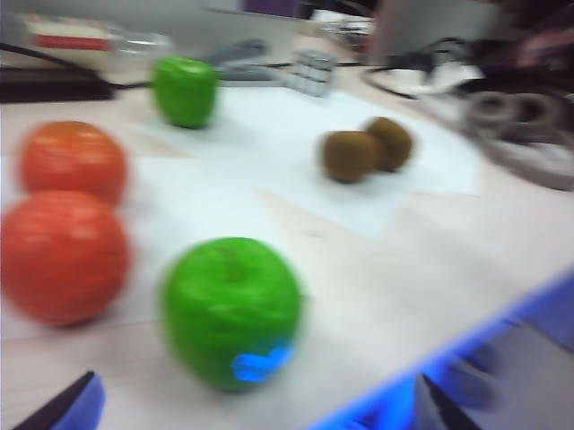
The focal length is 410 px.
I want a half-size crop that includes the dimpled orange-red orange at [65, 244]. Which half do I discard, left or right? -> Right.
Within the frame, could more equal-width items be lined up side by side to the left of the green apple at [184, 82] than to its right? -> No.
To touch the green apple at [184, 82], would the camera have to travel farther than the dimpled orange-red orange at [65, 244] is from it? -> Yes.
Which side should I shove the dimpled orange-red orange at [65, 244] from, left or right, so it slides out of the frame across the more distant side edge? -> Left.
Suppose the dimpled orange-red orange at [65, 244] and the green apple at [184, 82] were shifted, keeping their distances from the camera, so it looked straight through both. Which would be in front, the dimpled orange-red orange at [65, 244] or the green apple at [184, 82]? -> The dimpled orange-red orange.
